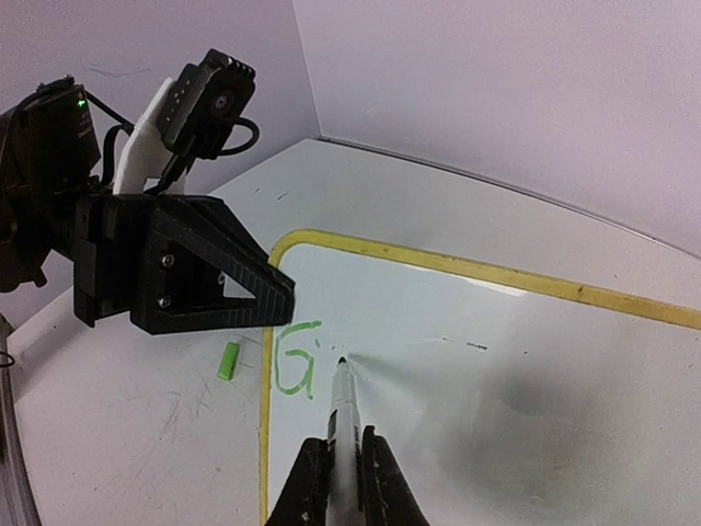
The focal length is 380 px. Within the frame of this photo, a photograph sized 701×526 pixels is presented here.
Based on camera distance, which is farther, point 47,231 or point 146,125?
point 47,231

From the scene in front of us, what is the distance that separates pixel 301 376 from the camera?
0.163m

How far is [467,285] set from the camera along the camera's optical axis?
0.399 ft

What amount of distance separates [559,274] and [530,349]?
1.027ft

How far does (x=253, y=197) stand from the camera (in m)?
0.623

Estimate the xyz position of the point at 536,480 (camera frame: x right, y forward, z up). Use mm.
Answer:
(78, 120, -87)

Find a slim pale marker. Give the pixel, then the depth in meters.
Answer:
(344,410), 0.112 meters

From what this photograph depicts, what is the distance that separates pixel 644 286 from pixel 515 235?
0.568 feet

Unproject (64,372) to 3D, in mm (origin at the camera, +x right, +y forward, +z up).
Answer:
(-353, 379, -141)

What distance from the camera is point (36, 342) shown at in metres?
0.433

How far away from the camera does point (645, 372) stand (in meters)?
0.092

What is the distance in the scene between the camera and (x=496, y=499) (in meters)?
0.130

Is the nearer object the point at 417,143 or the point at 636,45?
the point at 636,45

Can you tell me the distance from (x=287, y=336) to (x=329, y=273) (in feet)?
0.123

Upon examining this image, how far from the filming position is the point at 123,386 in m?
0.354

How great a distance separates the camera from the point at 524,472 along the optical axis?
0.401 feet

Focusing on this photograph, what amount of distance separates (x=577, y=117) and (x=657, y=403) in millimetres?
461

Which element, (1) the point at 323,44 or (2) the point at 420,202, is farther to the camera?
(1) the point at 323,44

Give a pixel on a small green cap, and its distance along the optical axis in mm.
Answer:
(228, 361), 356 mm
